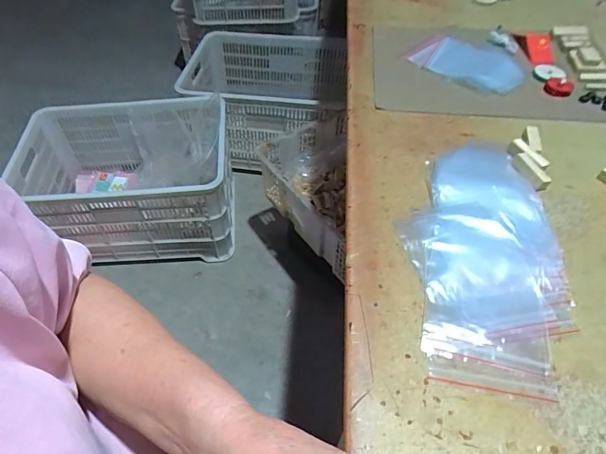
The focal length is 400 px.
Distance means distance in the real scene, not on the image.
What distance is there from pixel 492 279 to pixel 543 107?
27.7 cm

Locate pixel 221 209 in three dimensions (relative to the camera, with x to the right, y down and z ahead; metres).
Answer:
(-0.236, -0.045, 1.107)

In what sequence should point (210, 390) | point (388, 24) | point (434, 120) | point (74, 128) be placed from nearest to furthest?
1. point (210, 390)
2. point (434, 120)
3. point (388, 24)
4. point (74, 128)

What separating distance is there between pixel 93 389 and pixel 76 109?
126.7cm

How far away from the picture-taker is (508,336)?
11.91 inches

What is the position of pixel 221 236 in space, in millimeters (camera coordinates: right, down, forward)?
(-254, 32, 1183)

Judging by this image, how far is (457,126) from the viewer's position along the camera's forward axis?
478mm

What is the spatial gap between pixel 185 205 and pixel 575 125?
2.825 ft

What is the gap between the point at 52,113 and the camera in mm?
1226

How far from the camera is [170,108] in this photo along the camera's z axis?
126.2cm

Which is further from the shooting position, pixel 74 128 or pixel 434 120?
pixel 74 128

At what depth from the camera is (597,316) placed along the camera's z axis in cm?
32.1

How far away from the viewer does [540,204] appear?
0.395 m

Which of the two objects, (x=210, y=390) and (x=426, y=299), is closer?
(x=210, y=390)

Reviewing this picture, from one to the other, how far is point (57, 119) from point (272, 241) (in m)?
0.814

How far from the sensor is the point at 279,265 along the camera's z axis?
4.158 ft

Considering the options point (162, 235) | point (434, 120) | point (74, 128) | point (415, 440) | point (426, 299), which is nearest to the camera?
point (415, 440)

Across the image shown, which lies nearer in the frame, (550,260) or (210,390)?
(210,390)

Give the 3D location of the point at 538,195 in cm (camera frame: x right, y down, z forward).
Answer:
(21.2, -2.6, 40.2)

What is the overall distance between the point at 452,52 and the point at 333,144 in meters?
0.628

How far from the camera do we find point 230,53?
5.632ft

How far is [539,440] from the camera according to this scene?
257mm

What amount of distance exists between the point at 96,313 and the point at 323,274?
95.2cm
